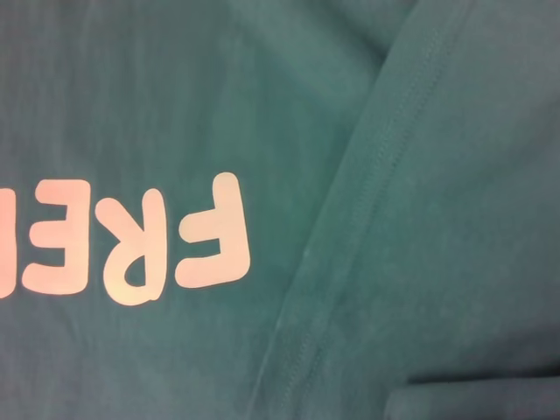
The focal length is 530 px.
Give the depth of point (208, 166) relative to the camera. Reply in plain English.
Along the camera's viewing axis, point (208, 166) is 23.7 centimetres out.

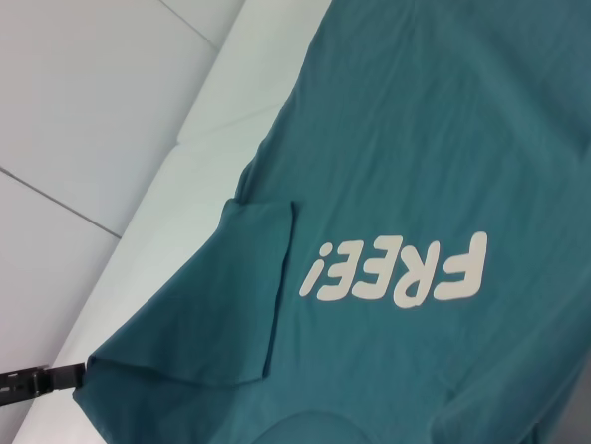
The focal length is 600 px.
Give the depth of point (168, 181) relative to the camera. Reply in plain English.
Along the camera's viewing axis, point (168, 181) is 94.8 centimetres out.

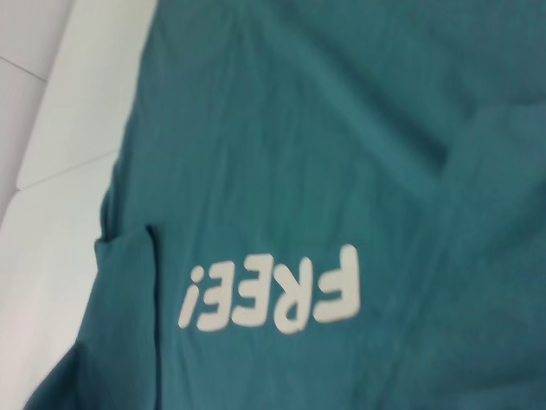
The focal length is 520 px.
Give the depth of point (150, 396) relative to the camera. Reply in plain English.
Along the camera's viewing axis, point (150, 396) is 42.2 centimetres out.

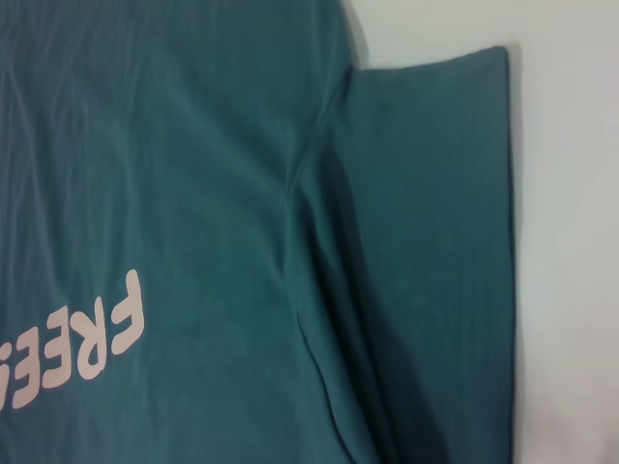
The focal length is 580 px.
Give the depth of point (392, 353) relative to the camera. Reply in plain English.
Along the camera's viewing axis, point (392, 353) is 24.6 centimetres out.

